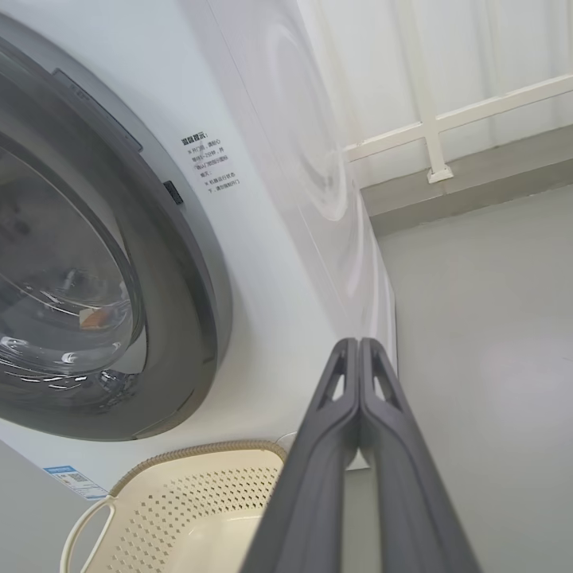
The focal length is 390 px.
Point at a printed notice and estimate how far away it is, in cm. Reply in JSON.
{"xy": [211, 161], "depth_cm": 29.9}
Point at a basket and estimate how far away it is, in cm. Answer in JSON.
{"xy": [186, 504], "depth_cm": 56.6}
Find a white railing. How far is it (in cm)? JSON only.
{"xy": [409, 136], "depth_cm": 103.2}
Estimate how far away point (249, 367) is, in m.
0.431
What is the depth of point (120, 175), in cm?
26.7
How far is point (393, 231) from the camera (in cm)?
110.4
